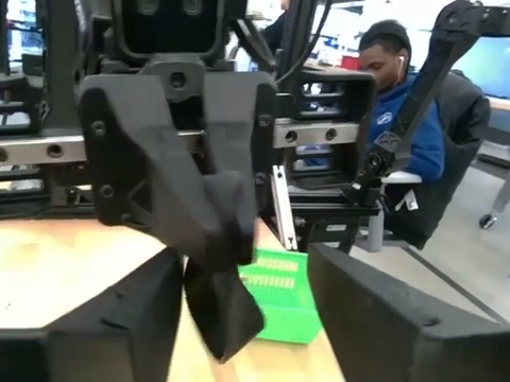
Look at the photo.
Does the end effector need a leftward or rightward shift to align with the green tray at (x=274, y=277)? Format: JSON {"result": "right"}
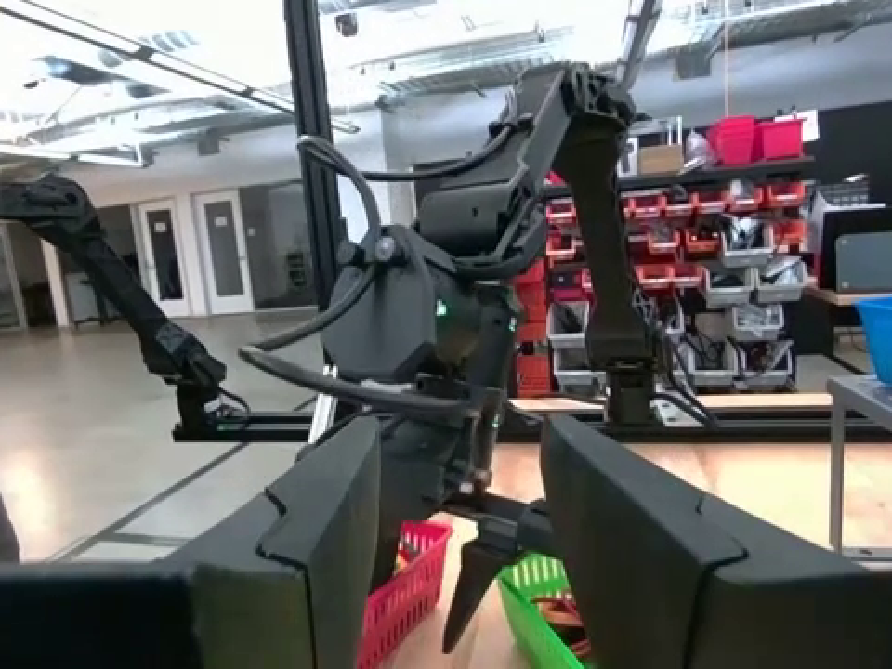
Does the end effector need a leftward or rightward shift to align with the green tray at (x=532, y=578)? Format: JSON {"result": "right"}
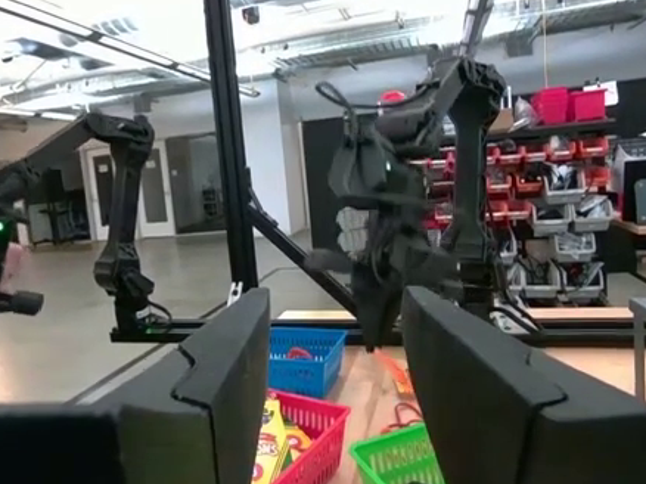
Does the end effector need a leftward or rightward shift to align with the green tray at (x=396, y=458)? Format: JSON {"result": "right"}
